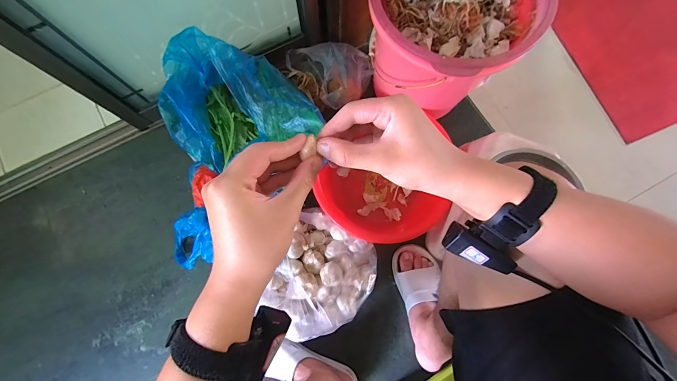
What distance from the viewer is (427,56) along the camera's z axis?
534mm

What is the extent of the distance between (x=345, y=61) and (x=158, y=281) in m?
0.743

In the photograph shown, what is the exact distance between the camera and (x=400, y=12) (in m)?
0.610

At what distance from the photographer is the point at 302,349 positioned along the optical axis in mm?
707

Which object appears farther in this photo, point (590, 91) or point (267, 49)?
point (590, 91)

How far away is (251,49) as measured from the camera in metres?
0.806

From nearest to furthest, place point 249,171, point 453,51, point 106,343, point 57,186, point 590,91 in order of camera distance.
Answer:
point 249,171, point 453,51, point 106,343, point 57,186, point 590,91

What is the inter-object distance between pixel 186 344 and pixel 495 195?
0.929 feet

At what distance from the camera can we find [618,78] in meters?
1.004

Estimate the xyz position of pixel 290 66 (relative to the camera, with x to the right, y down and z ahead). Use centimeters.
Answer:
(-13.9, -35.7, 87.1)

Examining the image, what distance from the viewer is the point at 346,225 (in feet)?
2.273

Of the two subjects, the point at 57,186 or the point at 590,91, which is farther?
the point at 590,91

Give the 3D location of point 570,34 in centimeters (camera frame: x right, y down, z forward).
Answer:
(77.6, -52.2, 100.9)

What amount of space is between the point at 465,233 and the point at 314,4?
2.232ft

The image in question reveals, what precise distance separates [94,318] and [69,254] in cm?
18.5

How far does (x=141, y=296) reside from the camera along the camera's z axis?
0.771 m

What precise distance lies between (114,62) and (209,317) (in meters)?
0.697

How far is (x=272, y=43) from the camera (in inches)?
32.76

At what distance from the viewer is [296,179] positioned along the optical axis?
26.5cm

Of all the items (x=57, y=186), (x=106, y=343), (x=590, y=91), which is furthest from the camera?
(x=590, y=91)

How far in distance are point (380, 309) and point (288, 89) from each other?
60.0 cm

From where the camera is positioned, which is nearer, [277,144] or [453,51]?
[277,144]

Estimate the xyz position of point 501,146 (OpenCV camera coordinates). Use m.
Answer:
(0.359, -0.097, 0.665)
